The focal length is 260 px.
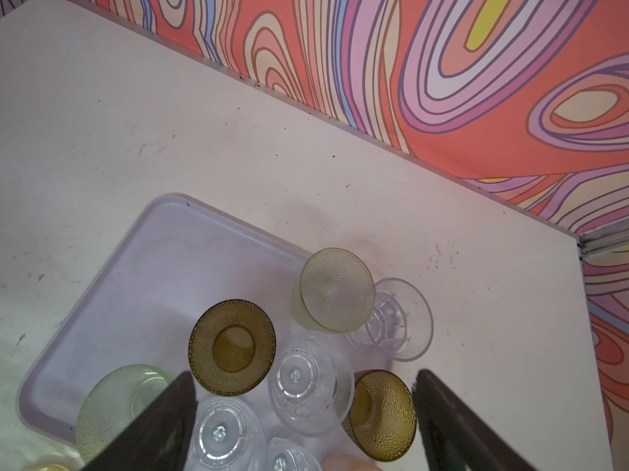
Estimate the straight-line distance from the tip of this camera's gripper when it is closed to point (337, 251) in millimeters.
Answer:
187

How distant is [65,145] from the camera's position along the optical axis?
0.358 metres

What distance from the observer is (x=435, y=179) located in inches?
20.88

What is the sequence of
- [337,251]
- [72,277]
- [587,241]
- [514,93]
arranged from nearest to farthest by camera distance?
[337,251] < [72,277] < [514,93] < [587,241]

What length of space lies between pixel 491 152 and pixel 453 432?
22.11 inches

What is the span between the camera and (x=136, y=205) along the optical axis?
353 mm

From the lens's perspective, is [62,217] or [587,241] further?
[587,241]

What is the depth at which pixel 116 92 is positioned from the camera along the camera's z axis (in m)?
0.410

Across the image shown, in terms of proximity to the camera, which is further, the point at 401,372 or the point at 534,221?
the point at 534,221

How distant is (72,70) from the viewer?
40.3 cm

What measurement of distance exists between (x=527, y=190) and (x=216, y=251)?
609 millimetres

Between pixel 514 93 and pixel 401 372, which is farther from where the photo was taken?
pixel 514 93

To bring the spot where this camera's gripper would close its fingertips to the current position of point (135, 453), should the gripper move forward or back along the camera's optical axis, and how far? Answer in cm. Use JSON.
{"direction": "back", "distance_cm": 3.8}

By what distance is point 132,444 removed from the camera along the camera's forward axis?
59 millimetres

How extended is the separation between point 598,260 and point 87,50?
103.6cm

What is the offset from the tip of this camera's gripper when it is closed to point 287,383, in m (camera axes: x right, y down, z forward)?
(-0.031, 0.117, 0.224)

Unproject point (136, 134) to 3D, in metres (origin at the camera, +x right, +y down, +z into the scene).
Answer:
(-0.273, -0.145, 0.392)

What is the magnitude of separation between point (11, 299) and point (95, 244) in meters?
0.093

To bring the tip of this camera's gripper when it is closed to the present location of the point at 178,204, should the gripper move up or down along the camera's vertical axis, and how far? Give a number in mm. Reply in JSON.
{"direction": "up", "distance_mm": 91}

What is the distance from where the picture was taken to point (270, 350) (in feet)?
0.816

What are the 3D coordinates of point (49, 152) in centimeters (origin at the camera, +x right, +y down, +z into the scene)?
(-36.5, -10.7, 34.8)

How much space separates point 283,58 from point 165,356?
481 mm

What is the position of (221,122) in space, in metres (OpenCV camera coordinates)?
(-0.159, -0.179, 0.442)

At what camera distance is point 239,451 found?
0.931ft

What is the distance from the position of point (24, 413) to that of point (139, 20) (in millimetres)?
596

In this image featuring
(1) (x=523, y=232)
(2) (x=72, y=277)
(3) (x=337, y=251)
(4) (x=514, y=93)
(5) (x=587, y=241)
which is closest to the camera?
(3) (x=337, y=251)

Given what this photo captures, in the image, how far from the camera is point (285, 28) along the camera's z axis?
43.9cm
